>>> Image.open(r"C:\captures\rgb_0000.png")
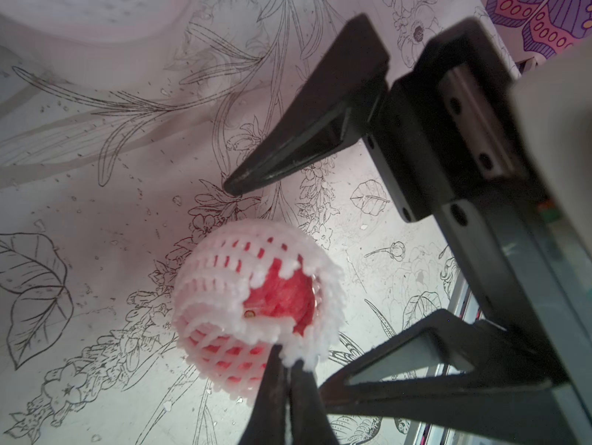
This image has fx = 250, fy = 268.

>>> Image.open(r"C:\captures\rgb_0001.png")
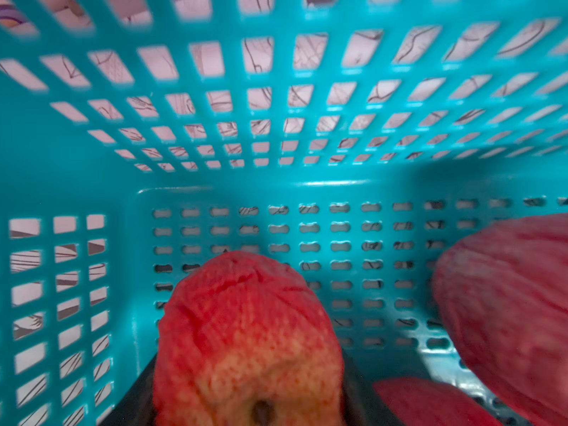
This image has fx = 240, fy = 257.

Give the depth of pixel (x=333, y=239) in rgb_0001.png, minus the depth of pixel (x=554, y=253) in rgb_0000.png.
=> 4.8 centimetres
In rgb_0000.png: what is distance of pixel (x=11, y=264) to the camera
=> 12.6 centimetres
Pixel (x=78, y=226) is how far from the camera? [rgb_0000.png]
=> 14.0 centimetres
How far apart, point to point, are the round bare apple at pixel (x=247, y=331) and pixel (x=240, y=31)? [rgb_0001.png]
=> 6.1 centimetres
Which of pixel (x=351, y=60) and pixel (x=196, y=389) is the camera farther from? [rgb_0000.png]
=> Pixel (x=196, y=389)
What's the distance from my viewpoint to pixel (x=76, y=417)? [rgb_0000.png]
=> 13.5 centimetres
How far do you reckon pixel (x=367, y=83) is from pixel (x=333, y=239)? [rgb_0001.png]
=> 7.3 centimetres
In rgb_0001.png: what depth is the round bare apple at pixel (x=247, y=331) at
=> 5.7 centimetres
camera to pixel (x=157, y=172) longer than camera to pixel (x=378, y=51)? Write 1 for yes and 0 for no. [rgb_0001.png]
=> 1
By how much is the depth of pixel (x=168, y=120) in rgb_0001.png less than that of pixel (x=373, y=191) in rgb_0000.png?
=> 17.9 centimetres
